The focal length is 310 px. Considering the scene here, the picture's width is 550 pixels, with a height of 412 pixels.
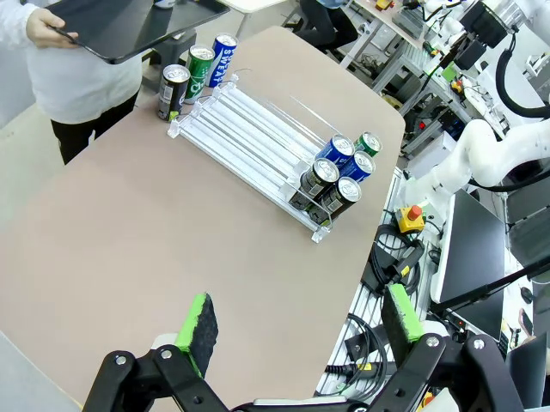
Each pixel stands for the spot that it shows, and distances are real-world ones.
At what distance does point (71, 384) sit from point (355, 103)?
40.29 inches

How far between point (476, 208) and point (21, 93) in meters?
2.53

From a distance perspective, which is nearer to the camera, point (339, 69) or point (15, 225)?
point (15, 225)

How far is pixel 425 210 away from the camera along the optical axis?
0.98 metres

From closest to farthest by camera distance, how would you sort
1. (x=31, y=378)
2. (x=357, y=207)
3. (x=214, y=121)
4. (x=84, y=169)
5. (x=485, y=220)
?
(x=31, y=378), (x=84, y=169), (x=214, y=121), (x=357, y=207), (x=485, y=220)

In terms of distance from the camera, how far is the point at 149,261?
1.539 ft

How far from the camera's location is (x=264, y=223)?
59.4 centimetres

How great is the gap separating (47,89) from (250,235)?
603 millimetres

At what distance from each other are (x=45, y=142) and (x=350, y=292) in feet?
5.36

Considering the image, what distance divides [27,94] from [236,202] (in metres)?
1.78

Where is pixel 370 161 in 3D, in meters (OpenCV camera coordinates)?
(0.189, -0.094, 0.587)

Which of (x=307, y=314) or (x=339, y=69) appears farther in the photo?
(x=339, y=69)

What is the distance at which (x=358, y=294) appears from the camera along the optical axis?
79.1 cm

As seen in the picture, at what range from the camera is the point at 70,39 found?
423mm

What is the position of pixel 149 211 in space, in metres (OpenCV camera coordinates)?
(-0.214, 0.004, 0.506)

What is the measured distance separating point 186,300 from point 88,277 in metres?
0.16

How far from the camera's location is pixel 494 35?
39.6cm

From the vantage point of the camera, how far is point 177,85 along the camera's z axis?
1.721ft

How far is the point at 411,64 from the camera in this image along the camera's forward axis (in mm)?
1859

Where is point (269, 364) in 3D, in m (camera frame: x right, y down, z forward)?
(-0.008, 0.257, 0.473)

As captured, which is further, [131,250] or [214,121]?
[214,121]

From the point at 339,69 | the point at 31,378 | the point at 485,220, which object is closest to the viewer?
the point at 31,378

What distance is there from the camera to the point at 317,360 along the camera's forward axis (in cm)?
50.9
